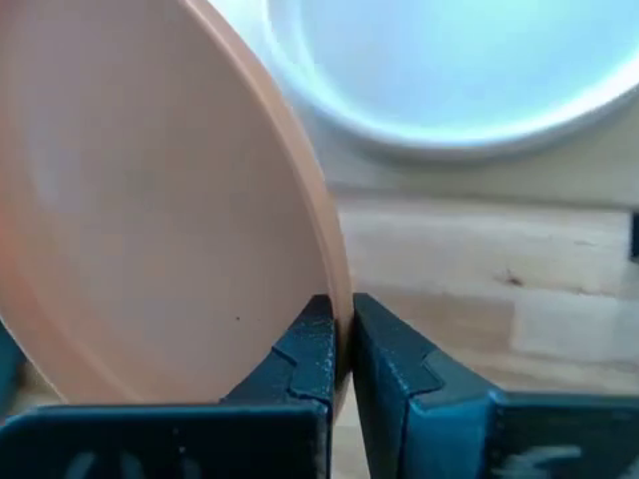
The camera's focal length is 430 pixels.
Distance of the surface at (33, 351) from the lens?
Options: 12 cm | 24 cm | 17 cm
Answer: 17 cm
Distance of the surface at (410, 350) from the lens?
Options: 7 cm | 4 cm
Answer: 7 cm
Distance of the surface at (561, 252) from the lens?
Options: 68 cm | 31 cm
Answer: 31 cm
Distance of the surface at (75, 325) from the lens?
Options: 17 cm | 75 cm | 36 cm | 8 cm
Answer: 17 cm
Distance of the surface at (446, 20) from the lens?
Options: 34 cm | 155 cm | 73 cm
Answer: 34 cm
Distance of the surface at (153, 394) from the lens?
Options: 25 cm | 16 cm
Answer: 16 cm
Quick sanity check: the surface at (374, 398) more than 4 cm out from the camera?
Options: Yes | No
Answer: Yes
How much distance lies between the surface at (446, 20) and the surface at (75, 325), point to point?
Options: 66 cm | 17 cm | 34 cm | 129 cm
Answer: 34 cm
